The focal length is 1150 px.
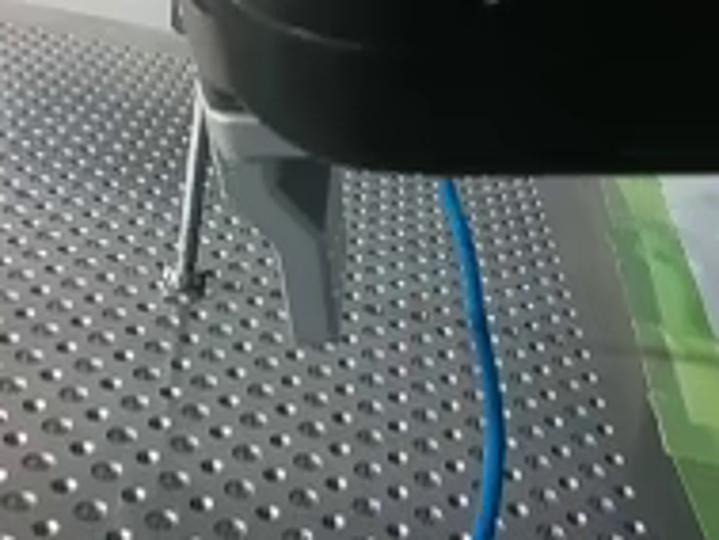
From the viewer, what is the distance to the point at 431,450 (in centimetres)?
40.2

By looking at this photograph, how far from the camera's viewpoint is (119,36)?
2.641ft

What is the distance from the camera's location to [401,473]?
382mm

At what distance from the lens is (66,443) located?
0.368m

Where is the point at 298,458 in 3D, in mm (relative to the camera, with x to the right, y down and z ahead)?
(-20, 62, 382)

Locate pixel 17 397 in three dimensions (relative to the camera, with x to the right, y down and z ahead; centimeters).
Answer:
(-11.1, 4.2, 38.8)

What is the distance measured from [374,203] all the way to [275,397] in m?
0.209

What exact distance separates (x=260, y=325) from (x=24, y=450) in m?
0.120

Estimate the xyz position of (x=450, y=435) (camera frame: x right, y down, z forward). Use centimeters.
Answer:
(3.3, 5.9, 41.2)

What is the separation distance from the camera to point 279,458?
37.9cm

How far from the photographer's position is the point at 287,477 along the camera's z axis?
0.370 meters

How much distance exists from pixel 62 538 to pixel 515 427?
16.7 centimetres

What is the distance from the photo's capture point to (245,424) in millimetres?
400

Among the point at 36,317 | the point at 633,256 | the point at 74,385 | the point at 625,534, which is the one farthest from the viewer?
the point at 633,256

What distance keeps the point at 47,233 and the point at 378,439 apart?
0.189 metres

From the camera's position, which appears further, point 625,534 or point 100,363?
point 100,363

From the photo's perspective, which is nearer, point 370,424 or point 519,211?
point 370,424

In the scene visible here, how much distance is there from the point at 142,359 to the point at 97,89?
31.2 cm

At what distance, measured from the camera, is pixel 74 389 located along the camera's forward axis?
399mm

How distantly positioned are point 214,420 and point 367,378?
0.069 metres

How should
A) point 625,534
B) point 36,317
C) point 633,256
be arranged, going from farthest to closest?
point 633,256
point 36,317
point 625,534

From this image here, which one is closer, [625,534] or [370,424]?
[625,534]

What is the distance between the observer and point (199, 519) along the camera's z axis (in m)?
0.345
